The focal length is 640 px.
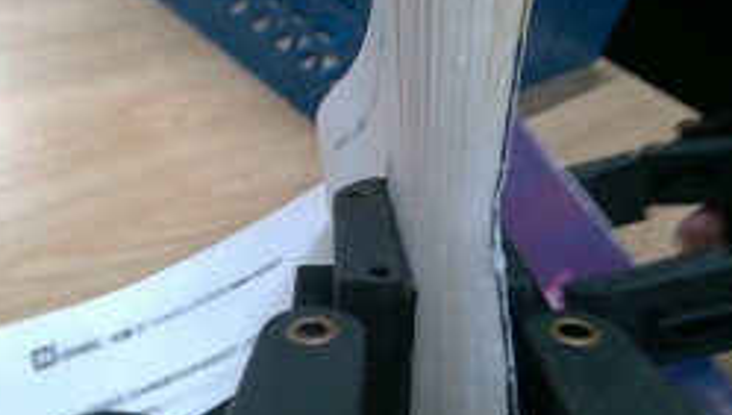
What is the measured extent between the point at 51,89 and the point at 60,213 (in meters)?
0.082

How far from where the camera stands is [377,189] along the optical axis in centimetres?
10.6

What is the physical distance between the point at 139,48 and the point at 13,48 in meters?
0.058

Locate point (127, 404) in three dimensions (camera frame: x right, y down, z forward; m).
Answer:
(-0.069, 0.057, 0.180)

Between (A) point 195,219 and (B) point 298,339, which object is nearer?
(B) point 298,339

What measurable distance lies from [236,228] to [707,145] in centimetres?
16.8

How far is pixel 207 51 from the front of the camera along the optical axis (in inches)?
13.57

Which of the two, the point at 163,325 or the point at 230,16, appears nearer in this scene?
the point at 163,325

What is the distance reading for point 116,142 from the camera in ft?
0.884

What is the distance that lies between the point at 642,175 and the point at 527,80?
0.194m

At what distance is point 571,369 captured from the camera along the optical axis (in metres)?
0.066

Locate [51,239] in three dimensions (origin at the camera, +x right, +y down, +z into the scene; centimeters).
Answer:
(-11.0, 1.1, 22.2)

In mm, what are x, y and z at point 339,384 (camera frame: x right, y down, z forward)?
(-3, 18, 64)

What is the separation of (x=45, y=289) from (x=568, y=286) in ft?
0.531

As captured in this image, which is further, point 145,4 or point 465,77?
point 145,4

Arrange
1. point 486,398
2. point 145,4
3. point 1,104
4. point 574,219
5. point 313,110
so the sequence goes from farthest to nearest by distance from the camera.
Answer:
point 145,4 > point 313,110 > point 1,104 > point 574,219 > point 486,398

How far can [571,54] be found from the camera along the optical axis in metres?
0.421

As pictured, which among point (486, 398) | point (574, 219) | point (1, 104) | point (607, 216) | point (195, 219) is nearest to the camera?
point (486, 398)

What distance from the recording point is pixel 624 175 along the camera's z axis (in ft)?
0.705

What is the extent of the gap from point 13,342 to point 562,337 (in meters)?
0.172

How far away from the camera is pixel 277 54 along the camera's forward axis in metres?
0.320

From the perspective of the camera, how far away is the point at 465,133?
0.077 meters

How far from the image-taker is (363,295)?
79 mm
